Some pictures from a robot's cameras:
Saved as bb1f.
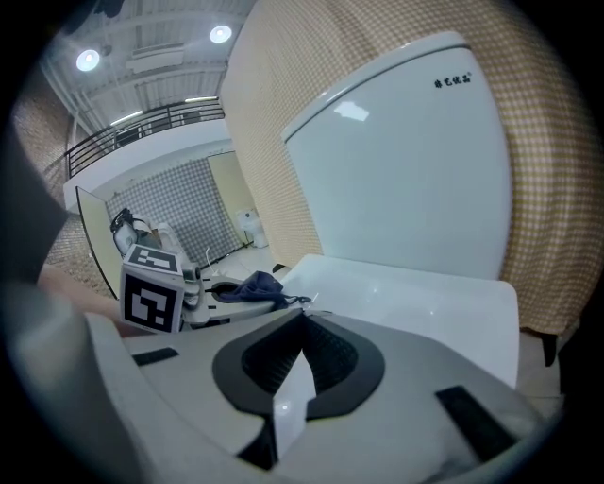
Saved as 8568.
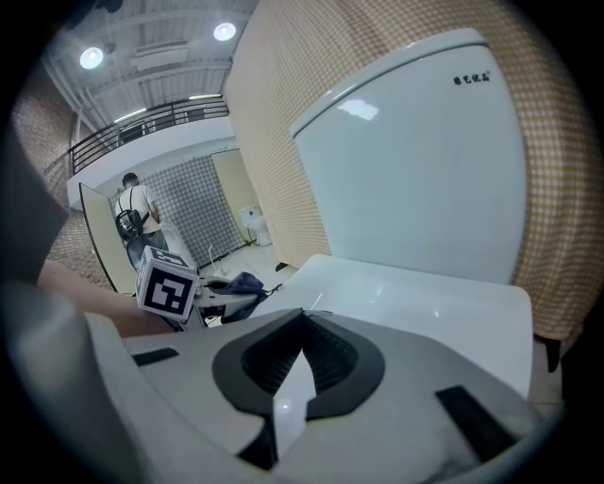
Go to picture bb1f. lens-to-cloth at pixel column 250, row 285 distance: 200 millimetres
